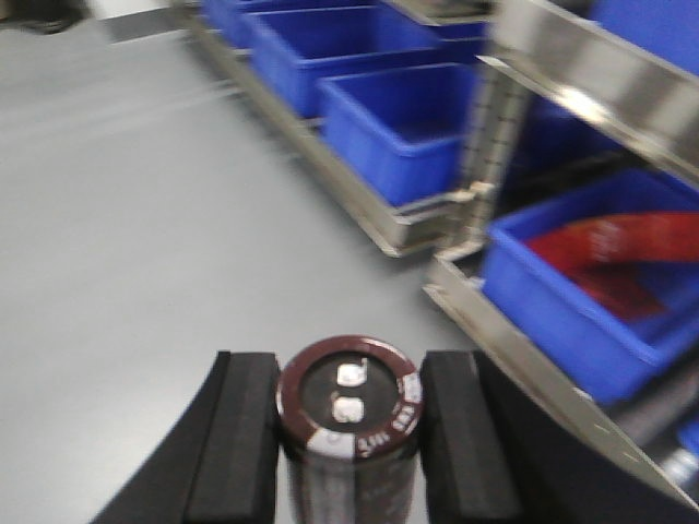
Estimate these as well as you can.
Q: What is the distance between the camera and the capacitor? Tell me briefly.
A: Looks like 0.11 m.
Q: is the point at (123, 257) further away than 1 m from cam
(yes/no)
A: yes
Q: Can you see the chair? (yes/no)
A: no
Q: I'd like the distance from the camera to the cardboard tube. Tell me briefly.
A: I can't tell, because I don't see any cardboard tube.
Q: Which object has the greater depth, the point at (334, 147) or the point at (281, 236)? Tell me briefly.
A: My answer is the point at (281, 236).
